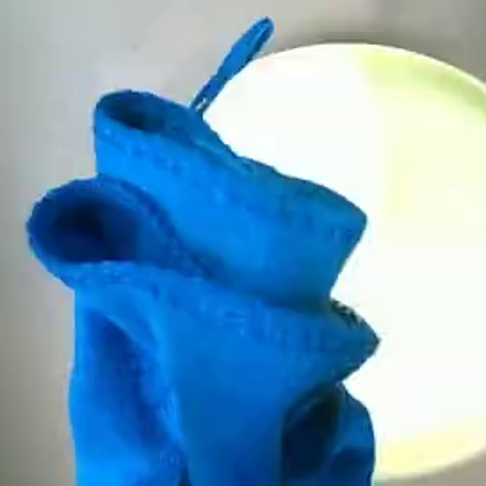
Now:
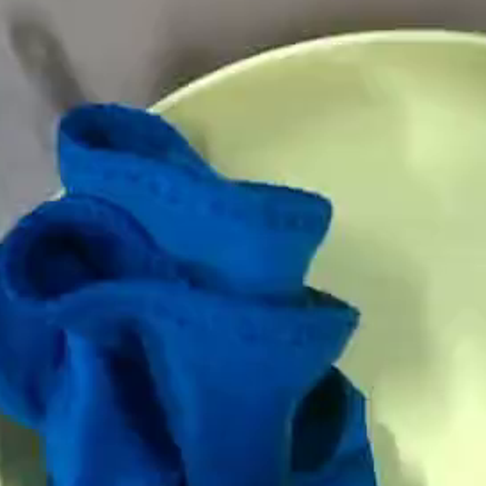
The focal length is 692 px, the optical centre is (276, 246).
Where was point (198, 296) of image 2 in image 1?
moved
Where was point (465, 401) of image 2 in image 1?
[410, 280]
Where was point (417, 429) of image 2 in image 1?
[379, 293]
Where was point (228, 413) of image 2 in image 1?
moved
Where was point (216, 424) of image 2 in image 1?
moved
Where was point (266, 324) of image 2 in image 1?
moved
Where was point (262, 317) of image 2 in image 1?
moved
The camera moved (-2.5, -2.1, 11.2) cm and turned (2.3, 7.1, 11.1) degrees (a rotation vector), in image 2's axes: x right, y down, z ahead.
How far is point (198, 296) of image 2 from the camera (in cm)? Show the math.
Same point in image 1: it moved, so can't triangulate
Depth by eye ~ 10.9 cm
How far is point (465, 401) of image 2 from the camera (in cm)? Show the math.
Same point in image 1: (410, 280)
Lens distortion: small
Without the rotation = (410, 280) rotated by (-2.3, -7.1, -11.1) degrees = (330, 289)
Shift in x = 330 - 465 = -135 px
Pixels from centre = 330 - 276 = 54 px
Depth = (focal length * move right - pixels from centre * move ahead) / shift = (692 * (-2.5) - 54 * 11.2) / (-135) = (-1730 - 604.8) / (-135) = -2334.8 / (-135) = 17.3 cm
